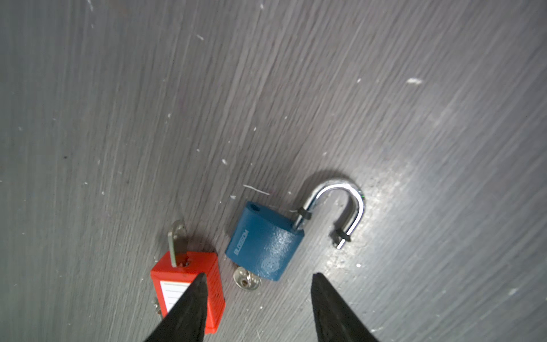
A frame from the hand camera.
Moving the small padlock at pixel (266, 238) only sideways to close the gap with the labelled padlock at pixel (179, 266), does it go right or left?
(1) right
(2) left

(2) left

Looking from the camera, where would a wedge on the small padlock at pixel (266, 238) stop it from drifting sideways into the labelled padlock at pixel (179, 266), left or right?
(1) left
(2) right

(1) left

